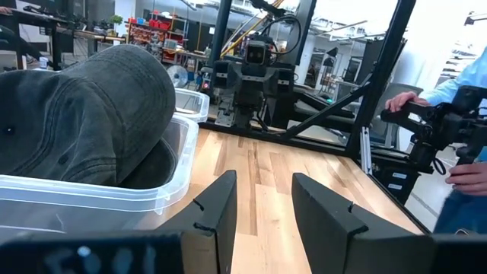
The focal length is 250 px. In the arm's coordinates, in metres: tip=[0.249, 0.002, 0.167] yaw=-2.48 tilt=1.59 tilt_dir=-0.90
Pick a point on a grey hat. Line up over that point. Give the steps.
Grey hat: at (87, 114)
Where the gripper would land: below the image
Error right in the image ≈ -0.149 m
Error up in the image ≈ 0.112 m
Image right, in the arm's axes = (cos(yaw), sin(yaw)) = (cos(-2.48), sin(-2.48)) = (-0.789, -0.614)
Image up, in the arm's axes = (-sin(yaw), cos(yaw)) = (0.614, -0.789)
Move = error right × image right + error up × image up = -0.149 × (-0.789, -0.614) + 0.112 × (0.614, -0.789) = (0.186, 0.003) m
New position = tip + move = (0.249, 0.002) + (0.186, 0.003) = (0.435, 0.005) m
Length of the move = √(0.186² + 0.003²) = 0.186 m
Lined up already (within 0.02 m)? 0.186 ≥ 0.02, so no
